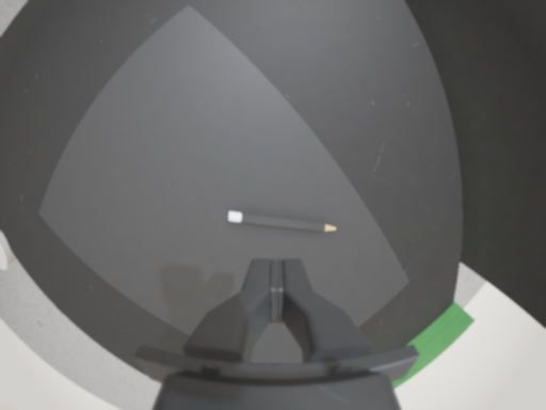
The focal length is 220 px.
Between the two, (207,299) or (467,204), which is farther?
(467,204)

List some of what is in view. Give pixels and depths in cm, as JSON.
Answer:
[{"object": "pencil", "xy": [278, 222], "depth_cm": 24.8}]

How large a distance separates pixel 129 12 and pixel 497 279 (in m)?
1.08

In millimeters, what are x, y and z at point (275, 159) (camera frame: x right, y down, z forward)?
(3, -50, 233)

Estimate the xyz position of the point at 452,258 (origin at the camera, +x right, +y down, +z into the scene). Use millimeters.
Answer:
(447, 134, 394)

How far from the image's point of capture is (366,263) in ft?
1.03

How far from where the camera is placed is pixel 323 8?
0.590 feet

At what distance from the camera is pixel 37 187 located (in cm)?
17.2

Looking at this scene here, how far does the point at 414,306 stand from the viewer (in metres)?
0.42

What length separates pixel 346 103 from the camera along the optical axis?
227 millimetres

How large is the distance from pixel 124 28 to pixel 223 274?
1.099 ft

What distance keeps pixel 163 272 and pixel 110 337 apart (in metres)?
0.24

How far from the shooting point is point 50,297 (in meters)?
0.22

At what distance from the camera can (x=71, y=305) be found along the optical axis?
23.8cm

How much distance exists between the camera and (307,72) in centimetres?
20.7

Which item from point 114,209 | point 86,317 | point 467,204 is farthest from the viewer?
point 467,204

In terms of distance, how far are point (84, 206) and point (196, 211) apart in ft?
0.51

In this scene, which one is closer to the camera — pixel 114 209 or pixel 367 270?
pixel 114 209
